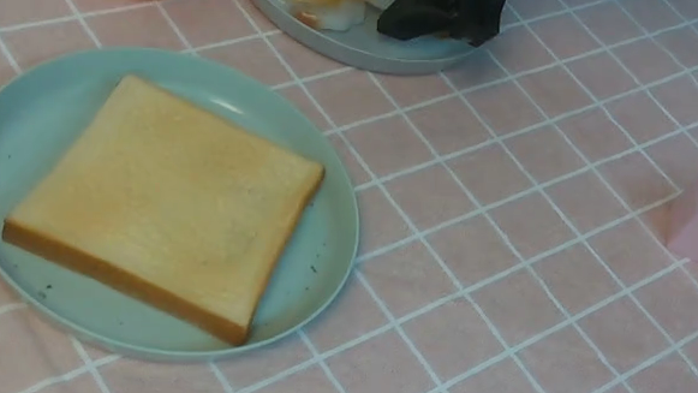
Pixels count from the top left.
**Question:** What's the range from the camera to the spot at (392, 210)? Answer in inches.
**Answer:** Roughly 22.8 inches.

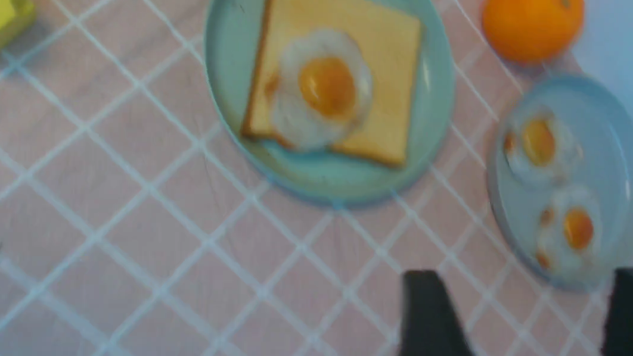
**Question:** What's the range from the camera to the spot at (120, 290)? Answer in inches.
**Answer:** Roughly 11.9 inches.

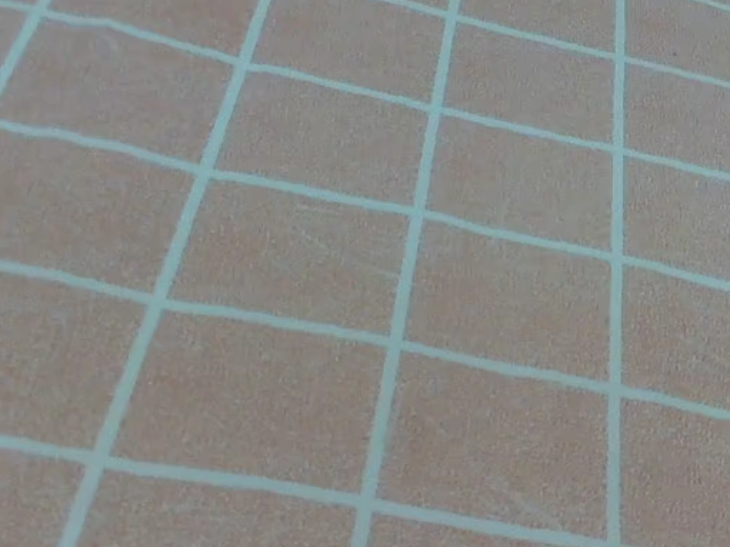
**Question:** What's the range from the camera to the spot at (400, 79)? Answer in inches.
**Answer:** Roughly 14.4 inches.

